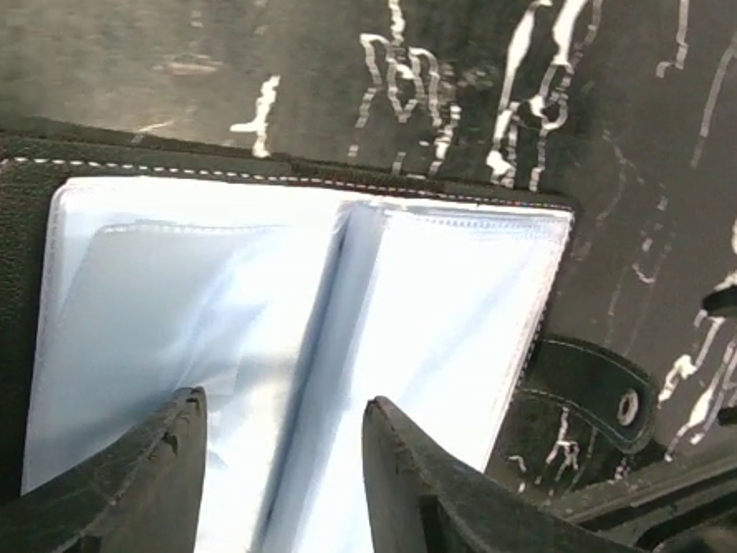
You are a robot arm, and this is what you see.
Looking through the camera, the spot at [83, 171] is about 117 millimetres away.
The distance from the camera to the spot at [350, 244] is 159 millimetres.
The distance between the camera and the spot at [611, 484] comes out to 306 millimetres.
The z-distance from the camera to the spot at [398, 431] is 117 millimetres.
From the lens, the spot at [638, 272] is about 245 millimetres away.
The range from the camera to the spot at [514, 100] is 177 millimetres.
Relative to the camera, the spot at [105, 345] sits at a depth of 130 millimetres.
